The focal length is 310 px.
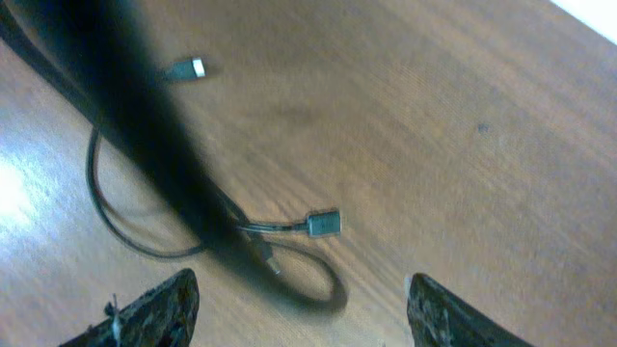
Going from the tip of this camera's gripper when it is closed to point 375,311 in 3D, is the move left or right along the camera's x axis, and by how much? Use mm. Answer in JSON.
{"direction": "right", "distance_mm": 68}

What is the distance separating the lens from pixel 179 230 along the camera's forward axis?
0.312m

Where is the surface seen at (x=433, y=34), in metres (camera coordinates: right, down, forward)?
(0.152, -0.165, 0.370)

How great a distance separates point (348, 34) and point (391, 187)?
7.34 inches

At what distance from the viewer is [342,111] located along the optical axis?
0.345 m

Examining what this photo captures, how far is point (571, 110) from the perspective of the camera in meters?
0.354

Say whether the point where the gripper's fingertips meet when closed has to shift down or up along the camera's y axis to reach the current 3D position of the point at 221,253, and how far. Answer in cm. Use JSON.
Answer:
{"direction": "down", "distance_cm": 4.4}

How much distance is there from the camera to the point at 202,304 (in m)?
0.298

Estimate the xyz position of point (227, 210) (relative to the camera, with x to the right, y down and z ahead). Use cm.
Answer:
(-8.0, 3.8, 31.8)

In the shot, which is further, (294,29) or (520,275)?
(294,29)

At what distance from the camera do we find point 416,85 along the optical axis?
35.5cm

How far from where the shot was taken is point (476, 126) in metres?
0.346

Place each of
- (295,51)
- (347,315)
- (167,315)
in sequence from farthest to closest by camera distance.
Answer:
(295,51) > (347,315) > (167,315)

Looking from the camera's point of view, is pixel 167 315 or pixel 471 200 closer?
pixel 167 315

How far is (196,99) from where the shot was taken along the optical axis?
1.124ft

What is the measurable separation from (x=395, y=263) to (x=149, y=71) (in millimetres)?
335

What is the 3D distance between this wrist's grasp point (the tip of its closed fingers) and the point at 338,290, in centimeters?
22.7

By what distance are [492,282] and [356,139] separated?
19.9 cm

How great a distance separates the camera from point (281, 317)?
0.976 feet

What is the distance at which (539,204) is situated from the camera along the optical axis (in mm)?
329

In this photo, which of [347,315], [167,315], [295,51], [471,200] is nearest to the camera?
[167,315]

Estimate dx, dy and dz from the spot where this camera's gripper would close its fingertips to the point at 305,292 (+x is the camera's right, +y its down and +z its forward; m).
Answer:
(0.000, 0.081, 0.208)

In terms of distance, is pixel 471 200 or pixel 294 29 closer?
pixel 471 200

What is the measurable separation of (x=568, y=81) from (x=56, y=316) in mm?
597

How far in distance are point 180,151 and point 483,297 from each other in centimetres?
34.1

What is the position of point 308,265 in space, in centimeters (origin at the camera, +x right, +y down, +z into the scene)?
(0.3, 9.1, 30.9)

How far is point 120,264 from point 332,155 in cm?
23.7
